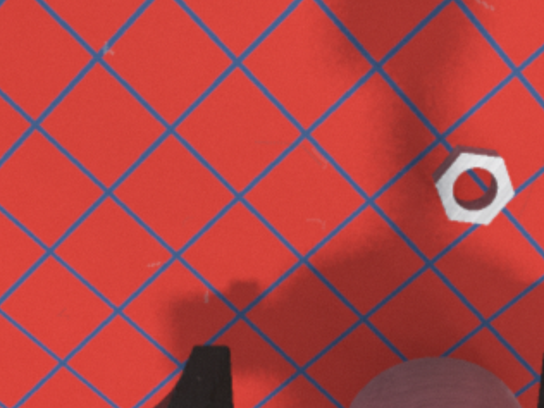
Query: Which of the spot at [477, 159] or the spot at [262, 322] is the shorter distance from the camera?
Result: spot at [477, 159]
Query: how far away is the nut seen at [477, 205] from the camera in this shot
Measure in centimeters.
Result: 18
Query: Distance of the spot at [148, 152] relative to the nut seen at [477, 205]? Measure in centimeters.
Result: 8
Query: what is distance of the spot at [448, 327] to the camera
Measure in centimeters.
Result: 19
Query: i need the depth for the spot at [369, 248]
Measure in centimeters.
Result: 19
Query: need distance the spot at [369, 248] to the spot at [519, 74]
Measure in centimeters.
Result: 5
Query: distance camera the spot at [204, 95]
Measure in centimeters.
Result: 18
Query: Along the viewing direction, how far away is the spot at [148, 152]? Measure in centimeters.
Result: 19
